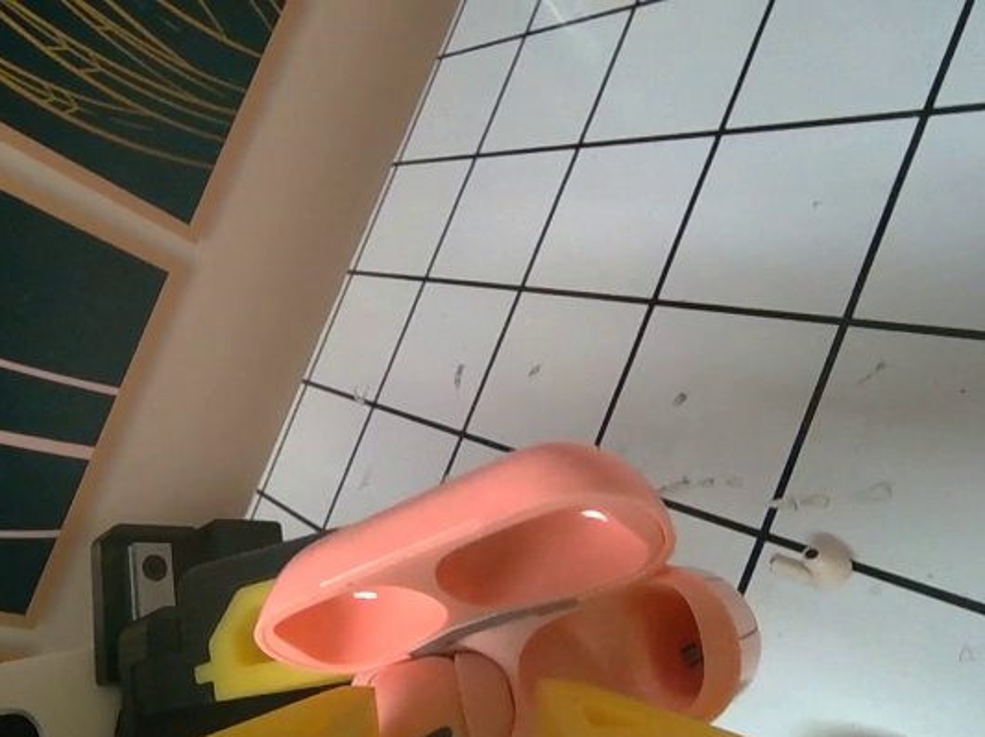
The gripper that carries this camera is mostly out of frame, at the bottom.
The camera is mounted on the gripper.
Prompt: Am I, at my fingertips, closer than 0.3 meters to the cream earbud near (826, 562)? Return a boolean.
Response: true

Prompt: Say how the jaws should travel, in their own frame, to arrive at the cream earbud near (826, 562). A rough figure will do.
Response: 0.15 meters right / 0.09 meters down / 0.17 meters forward

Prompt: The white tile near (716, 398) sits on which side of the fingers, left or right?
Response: right

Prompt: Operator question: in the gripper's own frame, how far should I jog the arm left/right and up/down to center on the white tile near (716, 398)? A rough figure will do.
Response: 0.13 meters right / 0.06 meters down

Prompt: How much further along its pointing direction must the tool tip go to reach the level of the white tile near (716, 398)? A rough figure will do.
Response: 0.26 meters

